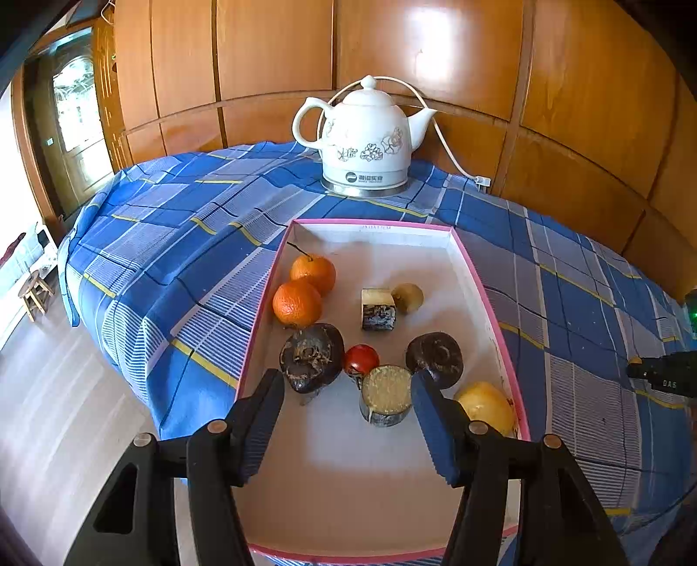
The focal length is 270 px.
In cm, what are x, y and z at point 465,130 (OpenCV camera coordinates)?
(23.8, -34.7, 41.5)

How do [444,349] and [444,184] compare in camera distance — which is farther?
[444,184]

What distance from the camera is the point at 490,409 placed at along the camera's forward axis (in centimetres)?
14.5

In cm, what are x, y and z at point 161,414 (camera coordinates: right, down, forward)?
(-16.0, 9.5, 17.6)

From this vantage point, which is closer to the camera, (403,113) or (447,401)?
(447,401)

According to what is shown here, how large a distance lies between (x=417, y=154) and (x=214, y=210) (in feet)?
1.39

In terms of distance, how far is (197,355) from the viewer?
0.655ft

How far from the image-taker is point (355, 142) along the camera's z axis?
1.108ft

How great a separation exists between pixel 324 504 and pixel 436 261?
0.834ft

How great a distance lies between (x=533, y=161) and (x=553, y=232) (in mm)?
156

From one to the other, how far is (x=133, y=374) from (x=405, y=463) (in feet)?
0.85

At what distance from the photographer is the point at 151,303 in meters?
0.24

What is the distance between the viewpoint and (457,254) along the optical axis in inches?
10.34

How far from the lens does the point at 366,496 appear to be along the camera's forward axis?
0.13 m

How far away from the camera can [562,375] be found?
7.56 inches

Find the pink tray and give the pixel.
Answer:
(479,279)

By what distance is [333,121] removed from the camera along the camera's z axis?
1.120ft

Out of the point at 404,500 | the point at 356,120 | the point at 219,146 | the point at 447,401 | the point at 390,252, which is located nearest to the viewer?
the point at 447,401
